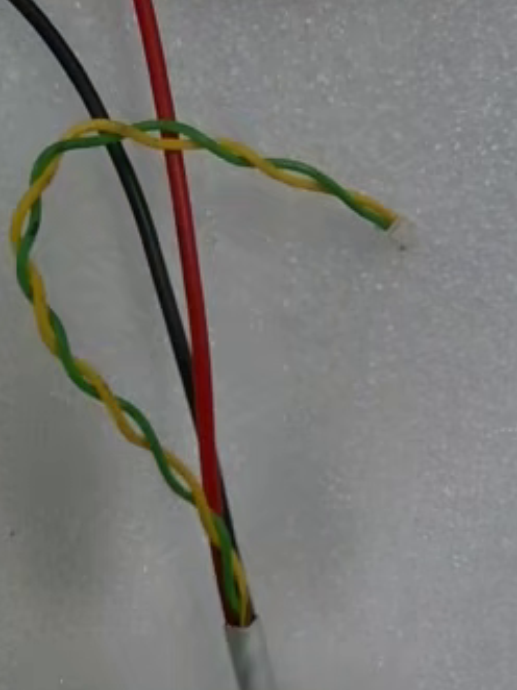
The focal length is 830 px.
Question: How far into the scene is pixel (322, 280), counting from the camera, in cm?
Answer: Maybe 10.5cm.

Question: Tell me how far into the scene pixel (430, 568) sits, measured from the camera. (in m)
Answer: Looks like 0.119m.

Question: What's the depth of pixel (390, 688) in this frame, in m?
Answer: 0.124m from the camera.

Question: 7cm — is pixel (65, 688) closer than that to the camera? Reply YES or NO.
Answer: NO

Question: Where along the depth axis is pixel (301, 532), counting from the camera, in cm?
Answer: About 11.5cm.

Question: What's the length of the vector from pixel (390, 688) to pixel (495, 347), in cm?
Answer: Estimated: 5.5cm.

